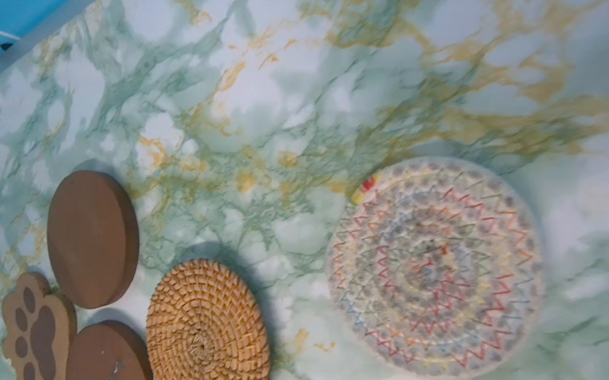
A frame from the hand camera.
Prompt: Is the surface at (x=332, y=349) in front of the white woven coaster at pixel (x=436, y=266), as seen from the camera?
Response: no

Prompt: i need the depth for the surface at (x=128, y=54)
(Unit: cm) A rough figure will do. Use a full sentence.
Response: The surface at (x=128, y=54) lies at roughly 28 centimetres from the camera.

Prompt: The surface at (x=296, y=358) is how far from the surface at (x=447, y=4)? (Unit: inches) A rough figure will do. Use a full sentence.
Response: The straight-line distance between the surface at (x=447, y=4) and the surface at (x=296, y=358) is 8 inches.

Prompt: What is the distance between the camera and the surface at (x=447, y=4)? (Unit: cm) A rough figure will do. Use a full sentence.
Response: Measured from the camera, the surface at (x=447, y=4) is 17 centimetres away.

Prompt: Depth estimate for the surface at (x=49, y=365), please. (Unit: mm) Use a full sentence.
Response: The camera is separated from the surface at (x=49, y=365) by 316 millimetres.

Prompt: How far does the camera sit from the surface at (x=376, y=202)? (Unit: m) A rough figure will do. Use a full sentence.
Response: The range from the camera to the surface at (x=376, y=202) is 0.18 metres.

